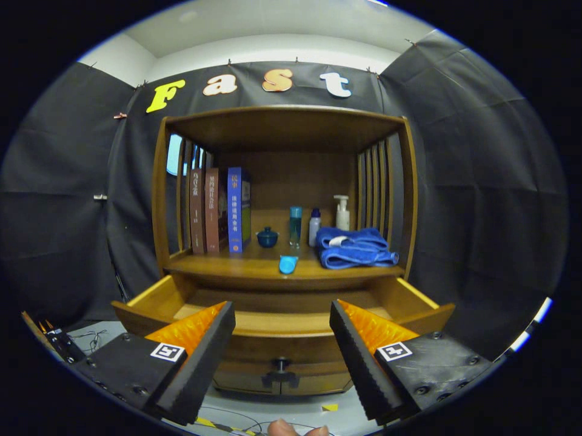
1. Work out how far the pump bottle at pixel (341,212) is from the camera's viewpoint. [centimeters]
Its depth is about 60.3 centimeters.
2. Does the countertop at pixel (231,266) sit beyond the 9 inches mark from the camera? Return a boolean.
true
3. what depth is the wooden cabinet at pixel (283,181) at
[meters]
Depth: 0.684 meters.
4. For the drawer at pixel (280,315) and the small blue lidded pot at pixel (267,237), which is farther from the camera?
I'd go with the small blue lidded pot.
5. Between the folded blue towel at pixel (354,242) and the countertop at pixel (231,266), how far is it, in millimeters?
My estimate is 279 millimeters.
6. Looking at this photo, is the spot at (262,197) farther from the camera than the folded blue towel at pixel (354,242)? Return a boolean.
true
